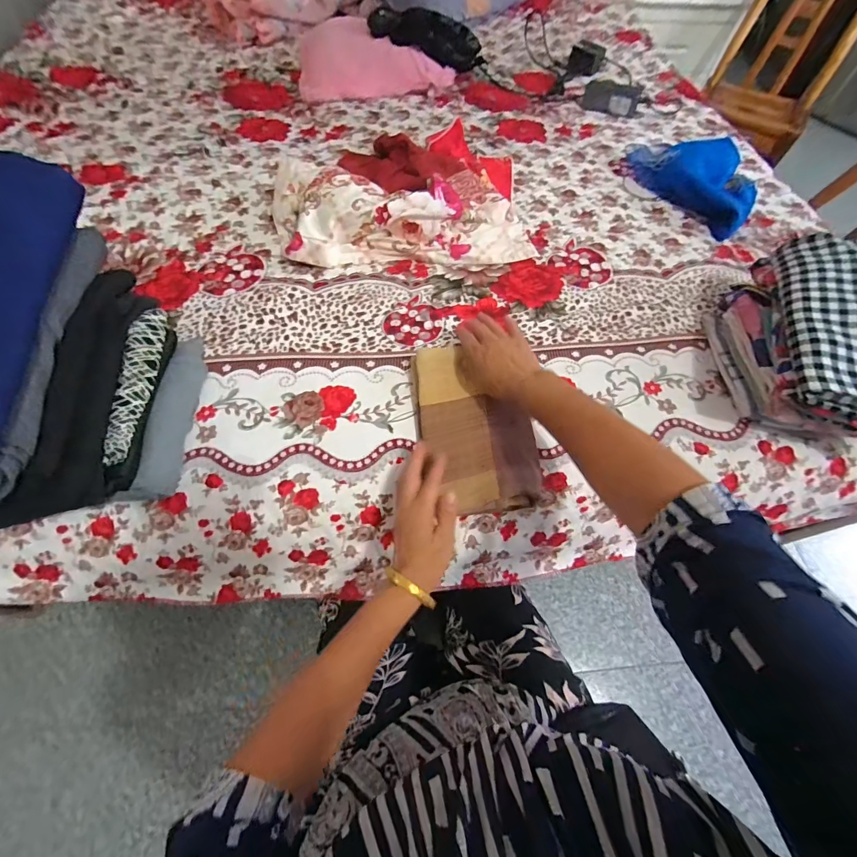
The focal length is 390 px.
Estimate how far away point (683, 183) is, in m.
0.766
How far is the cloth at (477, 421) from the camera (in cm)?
47.9
